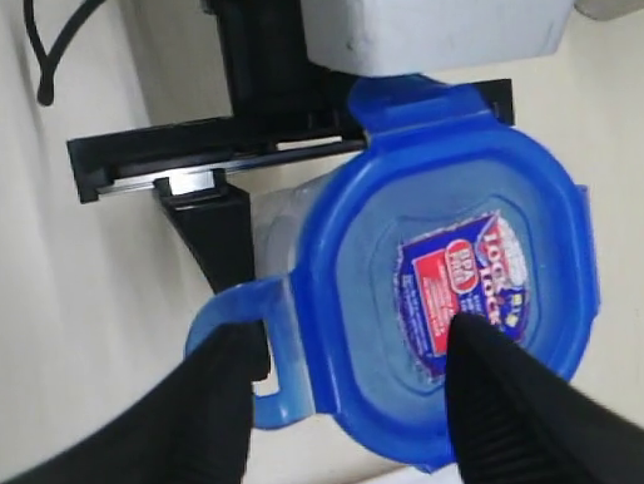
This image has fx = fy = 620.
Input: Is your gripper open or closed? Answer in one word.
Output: Open
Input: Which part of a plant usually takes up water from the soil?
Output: The roots
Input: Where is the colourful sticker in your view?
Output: On the container's lid
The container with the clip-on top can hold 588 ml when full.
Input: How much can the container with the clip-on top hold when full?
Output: 588 ml
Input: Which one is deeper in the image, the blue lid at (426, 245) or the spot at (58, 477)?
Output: Of the two, the spot at (58, 477) and the blue lid at (426, 245), the farther is the blue lid at (426, 245).
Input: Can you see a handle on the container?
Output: Yes, the container has a handle.
